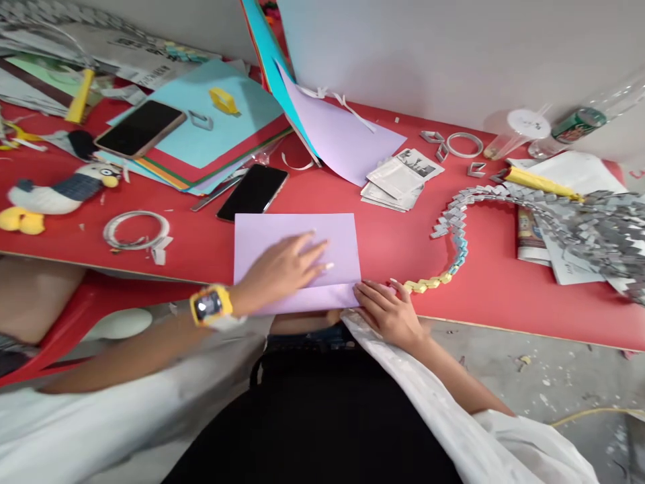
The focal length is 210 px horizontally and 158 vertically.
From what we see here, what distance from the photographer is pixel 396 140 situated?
0.457 m

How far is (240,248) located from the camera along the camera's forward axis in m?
0.397

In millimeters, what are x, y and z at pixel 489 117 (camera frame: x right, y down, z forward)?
(372, -371, 412)

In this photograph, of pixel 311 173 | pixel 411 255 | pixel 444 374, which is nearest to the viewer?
pixel 444 374

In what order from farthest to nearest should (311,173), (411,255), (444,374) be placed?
(311,173), (411,255), (444,374)

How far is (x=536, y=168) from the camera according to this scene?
1.294ft

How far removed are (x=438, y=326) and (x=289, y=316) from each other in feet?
2.700

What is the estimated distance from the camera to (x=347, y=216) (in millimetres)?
406

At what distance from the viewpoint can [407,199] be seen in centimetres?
40.8

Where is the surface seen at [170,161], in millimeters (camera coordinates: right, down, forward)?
(-277, -199, 463)

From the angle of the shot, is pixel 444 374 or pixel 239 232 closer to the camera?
pixel 444 374

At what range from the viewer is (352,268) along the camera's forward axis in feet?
1.238

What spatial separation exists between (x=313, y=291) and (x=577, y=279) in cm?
52.2

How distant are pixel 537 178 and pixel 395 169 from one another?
0.990 ft

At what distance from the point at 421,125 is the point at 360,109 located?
154 millimetres

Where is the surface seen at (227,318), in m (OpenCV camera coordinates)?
(-0.099, 0.109, 0.249)

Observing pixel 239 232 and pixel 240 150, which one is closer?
pixel 239 232

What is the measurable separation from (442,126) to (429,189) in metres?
0.239

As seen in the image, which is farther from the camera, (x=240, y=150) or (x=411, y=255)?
(x=240, y=150)

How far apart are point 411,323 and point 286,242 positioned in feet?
0.818

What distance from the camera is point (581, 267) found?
335mm

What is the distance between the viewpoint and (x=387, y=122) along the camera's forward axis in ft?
1.576

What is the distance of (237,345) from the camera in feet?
1.490
